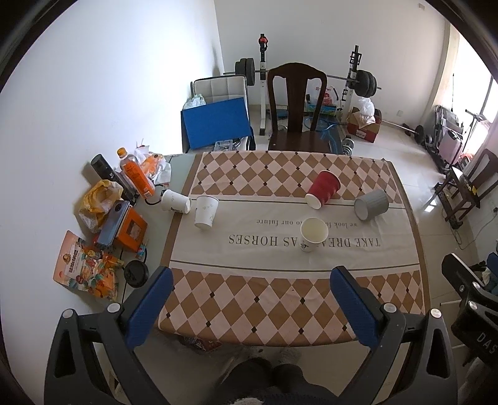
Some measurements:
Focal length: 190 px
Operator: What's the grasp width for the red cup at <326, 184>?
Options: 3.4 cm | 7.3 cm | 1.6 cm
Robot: 7.3 cm
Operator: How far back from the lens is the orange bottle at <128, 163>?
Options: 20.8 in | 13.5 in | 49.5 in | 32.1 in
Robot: 20.8 in
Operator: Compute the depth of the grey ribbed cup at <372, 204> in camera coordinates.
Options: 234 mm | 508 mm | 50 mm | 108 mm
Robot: 508 mm
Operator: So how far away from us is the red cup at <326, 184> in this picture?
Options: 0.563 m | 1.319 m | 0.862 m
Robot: 0.563 m
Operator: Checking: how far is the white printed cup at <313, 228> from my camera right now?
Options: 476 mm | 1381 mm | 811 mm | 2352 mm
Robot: 476 mm
